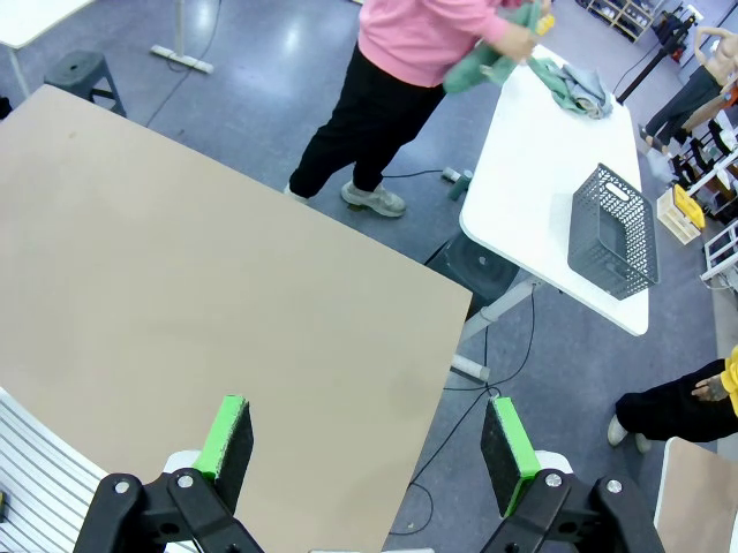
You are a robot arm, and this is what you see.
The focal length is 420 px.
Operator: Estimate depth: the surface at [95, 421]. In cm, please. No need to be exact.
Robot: About 53 centimetres.
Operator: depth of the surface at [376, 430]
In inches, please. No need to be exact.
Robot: About 26 inches.
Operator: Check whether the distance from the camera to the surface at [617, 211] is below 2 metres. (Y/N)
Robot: Y.
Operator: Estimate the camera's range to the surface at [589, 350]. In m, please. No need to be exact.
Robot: About 1.96 metres.
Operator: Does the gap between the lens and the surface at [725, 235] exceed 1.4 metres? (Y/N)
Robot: Y.
